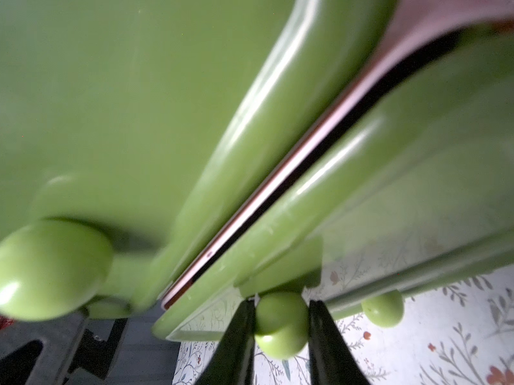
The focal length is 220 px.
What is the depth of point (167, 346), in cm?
55.7
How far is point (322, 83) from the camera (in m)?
0.039
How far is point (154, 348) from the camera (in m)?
0.542
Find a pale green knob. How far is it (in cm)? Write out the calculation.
Location: (48, 265)
Edge pixels: (49, 220), (49, 319)
Apparent span = 319 - 220 = 99 px
Real span ≈ 2.4 cm
Distance from the camera = focal length * real span / apparent span = 220 * 2.4 / 99 = 5.3 cm
